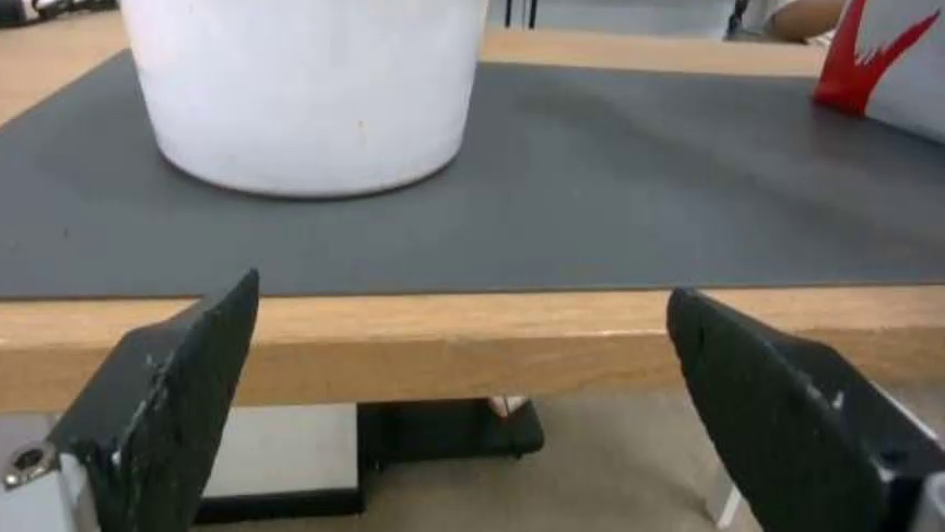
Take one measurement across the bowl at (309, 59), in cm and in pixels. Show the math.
True span ≈ 18.3 cm
Edges: (130, 41), (474, 76)
Span in the image = √((474 - 130)² + (76 - 41)²) = 346 px
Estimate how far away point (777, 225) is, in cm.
30.7
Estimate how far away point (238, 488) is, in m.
1.128
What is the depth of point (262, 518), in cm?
115.6
